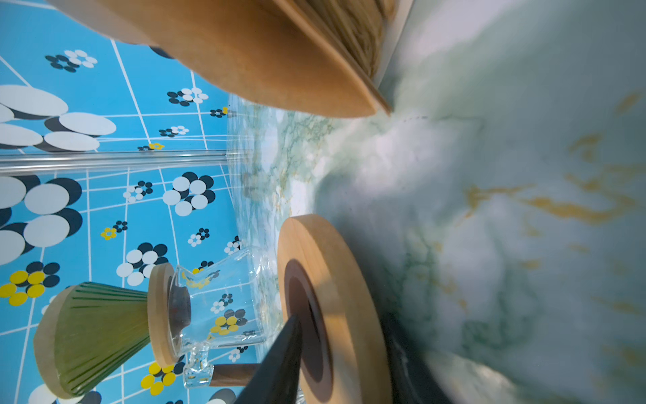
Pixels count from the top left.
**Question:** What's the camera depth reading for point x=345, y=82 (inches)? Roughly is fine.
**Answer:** 3 in

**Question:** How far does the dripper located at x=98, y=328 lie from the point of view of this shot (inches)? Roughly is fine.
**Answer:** 8 in

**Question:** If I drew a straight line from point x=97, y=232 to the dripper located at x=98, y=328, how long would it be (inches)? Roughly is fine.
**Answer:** 25 in

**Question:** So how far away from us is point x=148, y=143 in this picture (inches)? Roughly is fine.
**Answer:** 26 in

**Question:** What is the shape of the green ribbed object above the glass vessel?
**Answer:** A cone

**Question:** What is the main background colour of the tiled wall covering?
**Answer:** The main background colour is blue.

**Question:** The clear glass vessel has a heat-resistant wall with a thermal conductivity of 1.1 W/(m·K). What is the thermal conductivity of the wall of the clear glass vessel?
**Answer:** 1.1 W/(m·K)

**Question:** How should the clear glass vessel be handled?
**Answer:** It should be held securely by its handle and set down gently, as glass may break.

